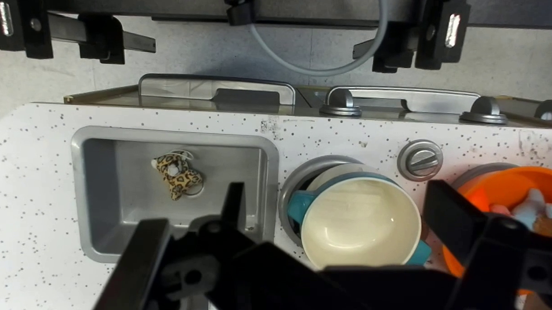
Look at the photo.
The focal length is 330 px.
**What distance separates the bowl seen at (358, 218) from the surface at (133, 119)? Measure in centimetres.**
29.9

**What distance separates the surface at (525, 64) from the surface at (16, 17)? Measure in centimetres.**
115.3

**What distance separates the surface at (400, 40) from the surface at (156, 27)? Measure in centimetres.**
80.8

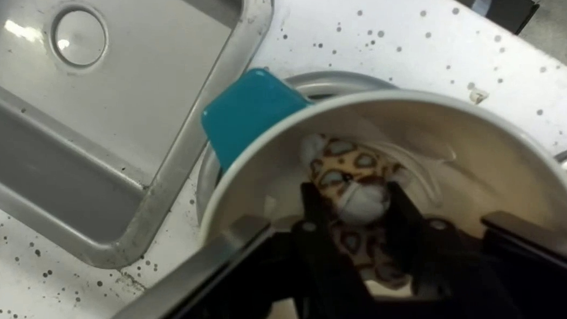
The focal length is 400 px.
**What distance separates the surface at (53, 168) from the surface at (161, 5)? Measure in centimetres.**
13.1

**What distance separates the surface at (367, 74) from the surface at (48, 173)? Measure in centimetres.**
21.0

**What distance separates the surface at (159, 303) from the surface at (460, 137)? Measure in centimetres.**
11.0

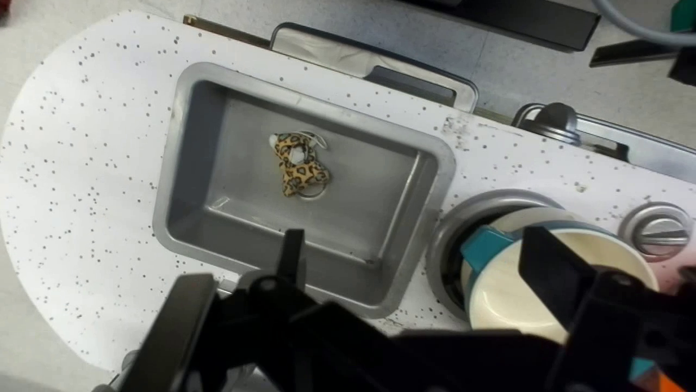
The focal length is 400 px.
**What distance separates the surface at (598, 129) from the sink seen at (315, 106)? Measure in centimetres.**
33.1

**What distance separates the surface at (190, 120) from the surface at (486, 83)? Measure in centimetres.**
68.1

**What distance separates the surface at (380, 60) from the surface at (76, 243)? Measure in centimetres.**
37.4

